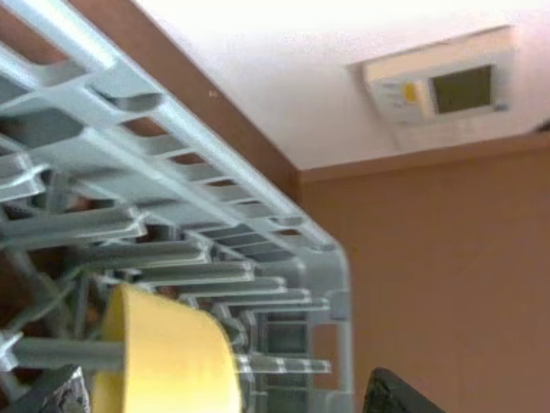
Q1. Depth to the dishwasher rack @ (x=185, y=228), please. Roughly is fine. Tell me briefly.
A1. Approximately 35 centimetres.

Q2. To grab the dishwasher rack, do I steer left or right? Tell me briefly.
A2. Hmm, left.

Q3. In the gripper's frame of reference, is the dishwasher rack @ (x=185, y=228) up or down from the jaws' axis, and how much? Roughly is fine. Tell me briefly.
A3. Shift 8 centimetres down.

